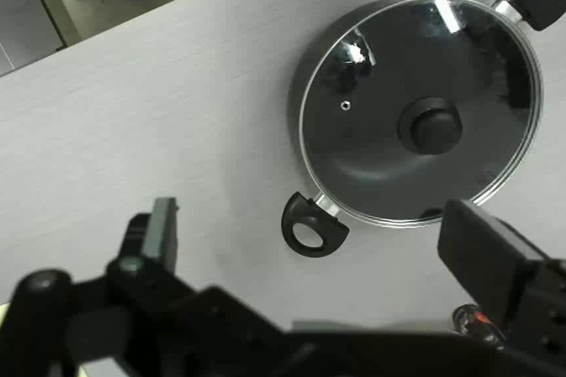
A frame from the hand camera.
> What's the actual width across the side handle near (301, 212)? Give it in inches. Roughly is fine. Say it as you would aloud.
Three inches.
